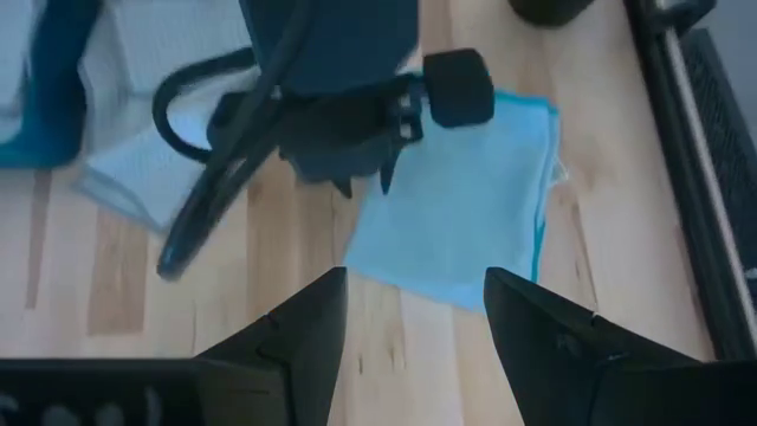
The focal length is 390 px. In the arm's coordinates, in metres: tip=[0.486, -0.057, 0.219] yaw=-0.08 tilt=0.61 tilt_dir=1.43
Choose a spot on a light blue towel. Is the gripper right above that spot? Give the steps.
Light blue towel: pixel (467, 201)
Spot straight below the gripper: (380, 302)
Offset right in the image ~ 0.079 m
Offset up in the image ~ 0.090 m
Image right, in the arm's axes = (cos(yaw), sin(yaw)) = (cos(-0.08), sin(-0.08)) = (0.997, -0.080)
Image up, in the arm's axes = (-sin(yaw), cos(yaw)) = (0.080, 0.997)
Move = offset right * image right + offset up * image up = 0.079 * (0.997, -0.080) + 0.090 * (0.080, 0.997) = (0.086, 0.083) m
Goal = tip + move = (0.486, -0.057) + (0.086, 0.083) = (0.572, 0.026) m
Distance to move = sqrt(0.086**2 + 0.083**2) = 0.120 m
Lined up (within 0.02 m)? 0.120 >= 0.02, so no
